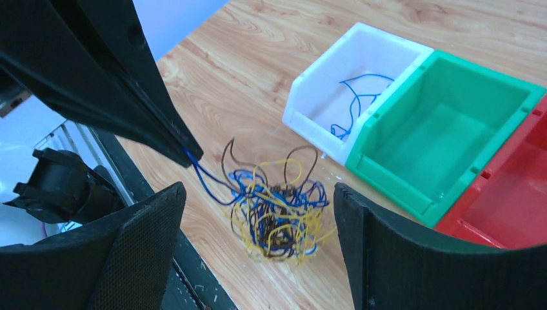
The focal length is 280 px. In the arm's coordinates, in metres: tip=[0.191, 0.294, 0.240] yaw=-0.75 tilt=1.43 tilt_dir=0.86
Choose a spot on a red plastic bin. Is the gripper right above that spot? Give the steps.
Red plastic bin: at (496, 216)
Spot straight below the gripper: (317, 265)
Offset right in the picture ≈ 0.204 m
Offset up in the picture ≈ 0.040 m
Picture right, in the arm's axes = (cos(yaw), sin(yaw)) = (cos(-0.75), sin(-0.75)) = (0.732, -0.682)
Picture up, in the arm's axes = (-sin(yaw), cos(yaw)) = (0.682, 0.732)
Move = offset right × picture right + offset up × picture up = 0.204 × (0.732, -0.682) + 0.040 × (0.682, 0.732) = (0.177, -0.110) m
Goal = tip + move = (0.191, 0.294) + (0.177, -0.110) = (0.368, 0.184) m
Distance to move = √(0.177² + (-0.110)²) = 0.208 m
Lined up (within 0.02 m)? 0.208 ≥ 0.02, so no
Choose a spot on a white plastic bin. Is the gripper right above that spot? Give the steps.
White plastic bin: at (371, 51)
Spot straight below the gripper: (317, 265)
Offset right in the picture ≈ 0.114 m
Offset up in the picture ≈ 0.290 m
Picture right, in the arm's axes = (cos(yaw), sin(yaw)) = (cos(-0.75), sin(-0.75)) = (0.732, -0.682)
Picture up, in the arm's axes = (-sin(yaw), cos(yaw)) = (0.682, 0.732)
Move = offset right × picture right + offset up × picture up = 0.114 × (0.732, -0.682) + 0.290 × (0.682, 0.732) = (0.281, 0.135) m
Goal = tip + move = (0.191, 0.294) + (0.281, 0.135) = (0.472, 0.429) m
Distance to move = √(0.281² + 0.135²) = 0.312 m
Lined up (within 0.02 m)? 0.312 ≥ 0.02, so no
